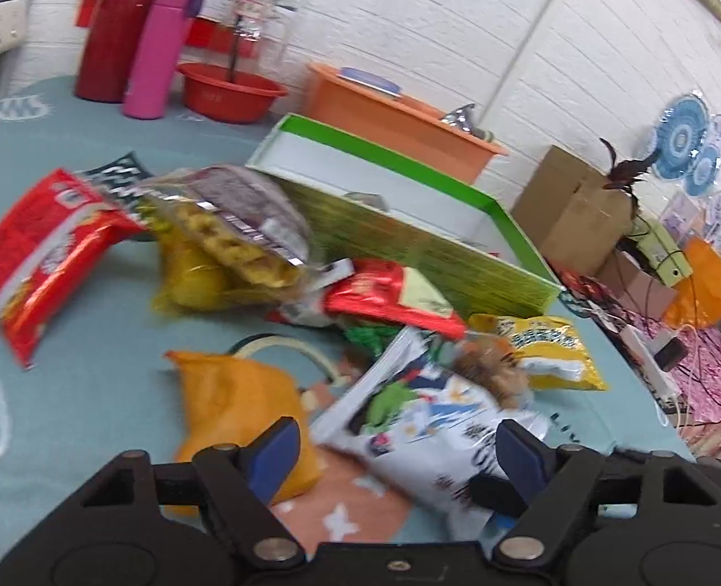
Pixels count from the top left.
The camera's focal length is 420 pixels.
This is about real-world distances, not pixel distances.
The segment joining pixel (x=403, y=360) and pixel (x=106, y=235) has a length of 177 millimeters.
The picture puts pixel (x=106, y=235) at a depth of 197 millimeters.
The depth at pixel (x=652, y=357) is 678 millimeters.
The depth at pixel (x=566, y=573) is 45 millimeters.
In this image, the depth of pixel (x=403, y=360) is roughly 214 millimeters.
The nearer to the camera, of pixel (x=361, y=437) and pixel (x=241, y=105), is pixel (x=361, y=437).
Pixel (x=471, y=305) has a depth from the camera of 339 millimeters.
